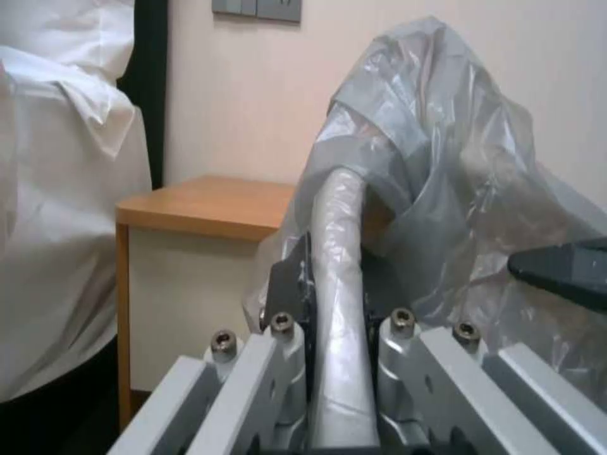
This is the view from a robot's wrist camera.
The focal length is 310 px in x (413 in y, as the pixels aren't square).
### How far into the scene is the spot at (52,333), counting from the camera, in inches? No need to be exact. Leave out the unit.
12

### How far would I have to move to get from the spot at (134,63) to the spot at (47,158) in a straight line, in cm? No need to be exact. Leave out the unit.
27

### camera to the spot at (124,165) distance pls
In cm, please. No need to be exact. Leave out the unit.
43

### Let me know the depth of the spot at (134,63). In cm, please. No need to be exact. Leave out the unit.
53

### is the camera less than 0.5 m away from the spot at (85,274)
Yes.

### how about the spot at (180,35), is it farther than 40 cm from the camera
Yes.

